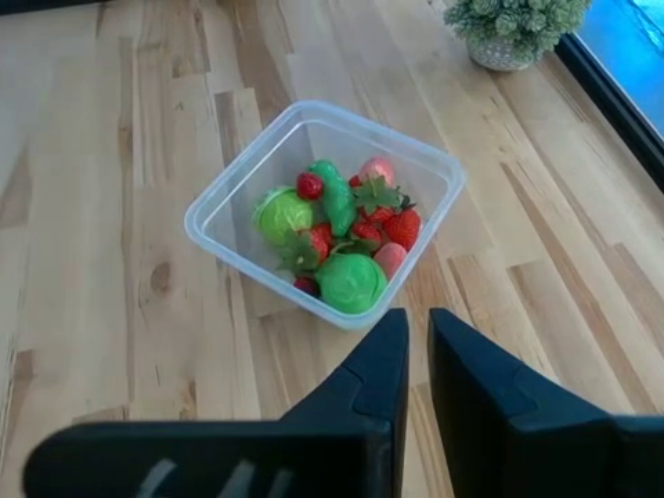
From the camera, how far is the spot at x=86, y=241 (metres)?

0.429 metres

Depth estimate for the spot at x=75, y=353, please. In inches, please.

14.6 inches

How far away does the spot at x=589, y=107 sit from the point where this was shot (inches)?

19.5 inches

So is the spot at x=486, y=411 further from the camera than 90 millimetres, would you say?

no

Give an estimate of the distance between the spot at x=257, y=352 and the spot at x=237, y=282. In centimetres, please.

6.6 centimetres

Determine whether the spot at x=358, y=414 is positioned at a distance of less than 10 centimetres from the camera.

yes

